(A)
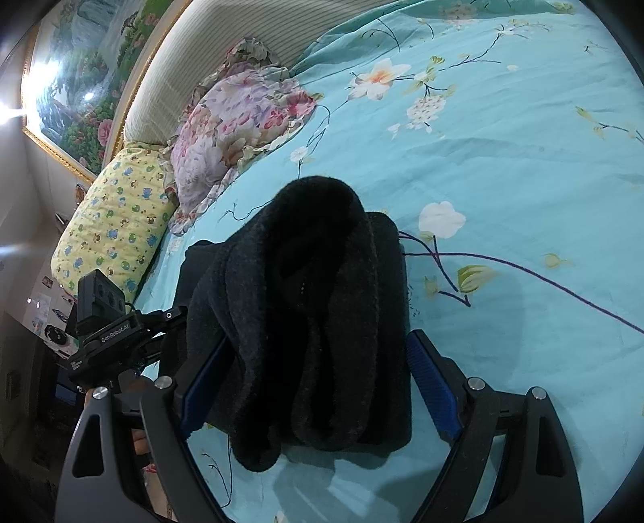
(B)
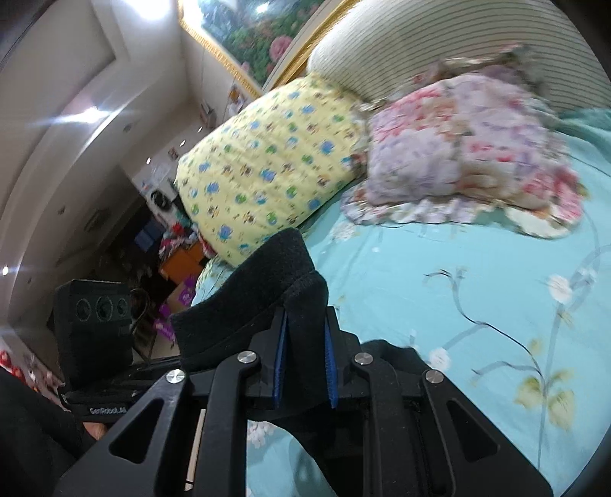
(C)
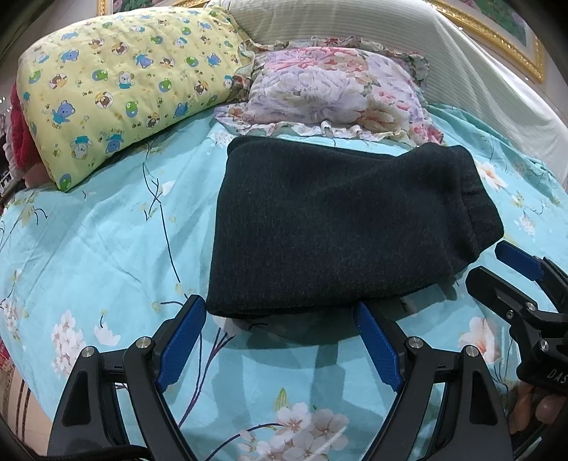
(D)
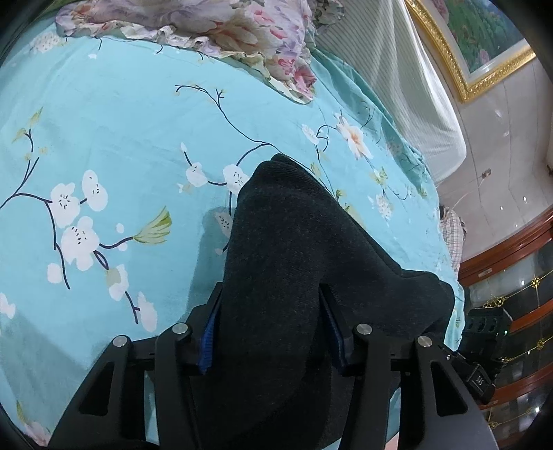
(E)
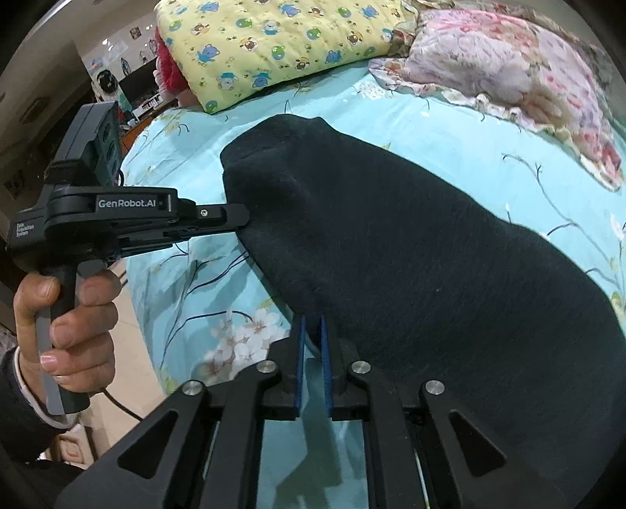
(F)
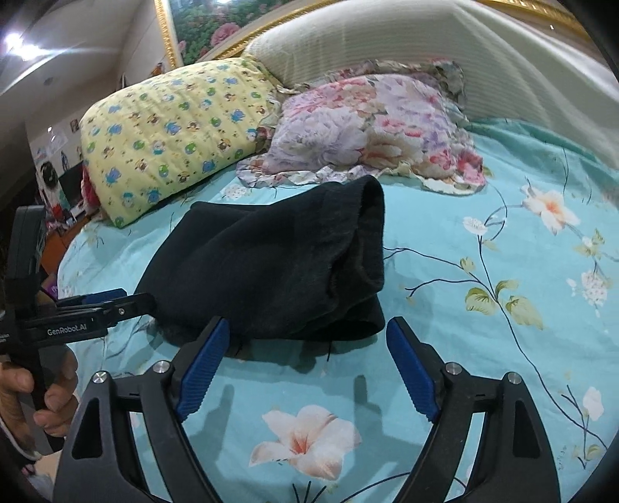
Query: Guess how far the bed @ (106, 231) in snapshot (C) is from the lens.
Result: Approximately 18.7 cm.
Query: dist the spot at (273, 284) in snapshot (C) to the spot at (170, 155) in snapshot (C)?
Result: Approximately 29.4 cm.
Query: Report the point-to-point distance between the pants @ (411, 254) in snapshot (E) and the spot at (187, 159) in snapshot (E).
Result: Approximately 34.0 cm.
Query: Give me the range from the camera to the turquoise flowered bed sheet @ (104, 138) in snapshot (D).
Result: Approximately 10.2 cm.
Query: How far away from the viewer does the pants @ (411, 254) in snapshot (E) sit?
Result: Approximately 14.3 cm.
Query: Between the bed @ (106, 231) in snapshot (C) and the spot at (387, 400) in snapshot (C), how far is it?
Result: Approximately 30.0 cm.
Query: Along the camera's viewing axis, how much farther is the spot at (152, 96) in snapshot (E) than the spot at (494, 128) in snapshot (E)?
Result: Approximately 149.1 cm.
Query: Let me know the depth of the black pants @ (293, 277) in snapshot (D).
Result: Approximately 9.2 cm.
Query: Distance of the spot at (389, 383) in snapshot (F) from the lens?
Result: Approximately 14.3 cm.
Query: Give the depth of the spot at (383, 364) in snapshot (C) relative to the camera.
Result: Approximately 7.2 cm.
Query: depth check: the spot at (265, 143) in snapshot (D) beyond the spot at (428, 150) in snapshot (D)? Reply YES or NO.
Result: NO.
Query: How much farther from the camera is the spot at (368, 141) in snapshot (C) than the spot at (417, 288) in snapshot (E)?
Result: 20.1 cm.
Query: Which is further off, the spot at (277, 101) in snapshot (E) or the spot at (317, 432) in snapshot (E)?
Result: The spot at (277, 101) in snapshot (E).
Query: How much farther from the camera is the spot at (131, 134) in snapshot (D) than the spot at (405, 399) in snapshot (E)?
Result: 5.2 cm.
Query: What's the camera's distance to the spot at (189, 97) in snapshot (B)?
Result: Approximately 227.0 cm.
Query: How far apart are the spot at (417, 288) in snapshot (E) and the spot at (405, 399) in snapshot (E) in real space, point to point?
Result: Approximately 8.0 cm.
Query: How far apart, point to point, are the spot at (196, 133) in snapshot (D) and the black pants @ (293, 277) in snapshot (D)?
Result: Approximately 13.9 cm.
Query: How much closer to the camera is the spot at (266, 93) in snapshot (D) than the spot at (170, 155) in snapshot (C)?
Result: 5.0 cm.
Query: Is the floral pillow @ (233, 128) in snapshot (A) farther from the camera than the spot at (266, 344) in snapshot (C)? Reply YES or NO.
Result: YES.
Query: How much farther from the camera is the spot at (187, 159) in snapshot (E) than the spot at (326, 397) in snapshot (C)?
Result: 21.3 cm.
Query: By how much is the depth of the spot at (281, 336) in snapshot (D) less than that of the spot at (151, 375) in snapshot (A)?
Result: 25.3 cm.
